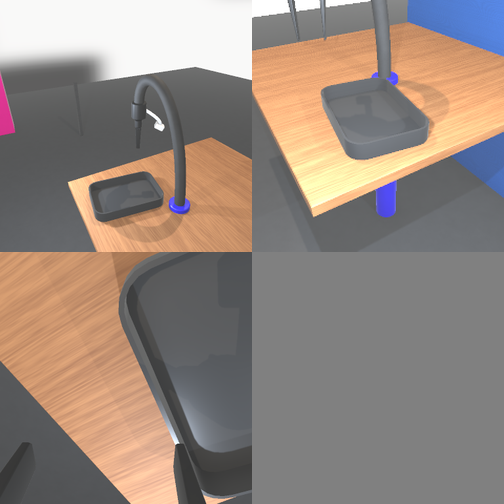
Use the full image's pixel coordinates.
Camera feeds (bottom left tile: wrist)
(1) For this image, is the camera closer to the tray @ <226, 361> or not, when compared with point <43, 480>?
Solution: yes
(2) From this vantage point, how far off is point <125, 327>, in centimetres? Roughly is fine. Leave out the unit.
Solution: 26
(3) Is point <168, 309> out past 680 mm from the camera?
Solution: no
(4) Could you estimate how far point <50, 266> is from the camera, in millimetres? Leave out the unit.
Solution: 277
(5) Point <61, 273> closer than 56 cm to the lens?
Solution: yes
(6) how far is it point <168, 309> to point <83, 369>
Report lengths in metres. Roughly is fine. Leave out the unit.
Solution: 0.12
